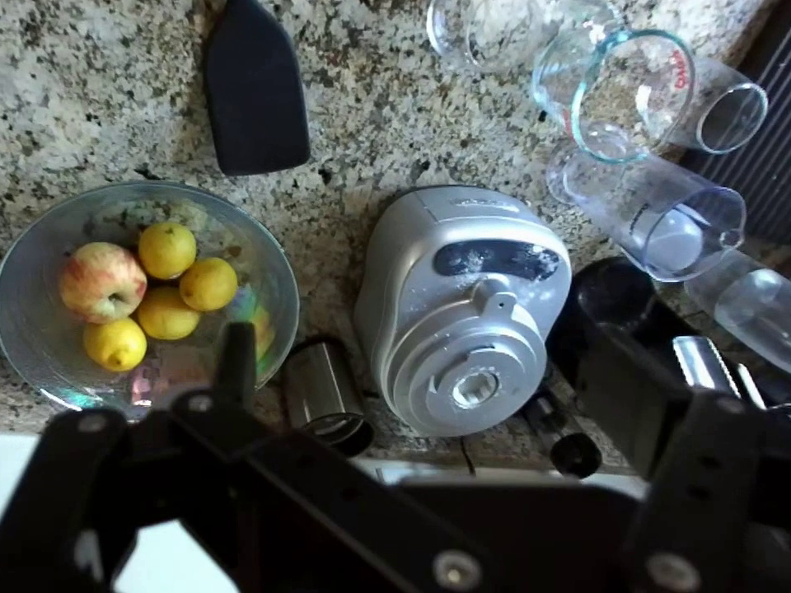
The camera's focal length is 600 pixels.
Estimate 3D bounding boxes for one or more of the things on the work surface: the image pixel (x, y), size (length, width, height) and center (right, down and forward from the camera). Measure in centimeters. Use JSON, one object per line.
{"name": "silver kitchen appliance", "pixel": [463, 289], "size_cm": [23.3, 19.1, 17.2], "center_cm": [6.1, 0.6, 68.5]}

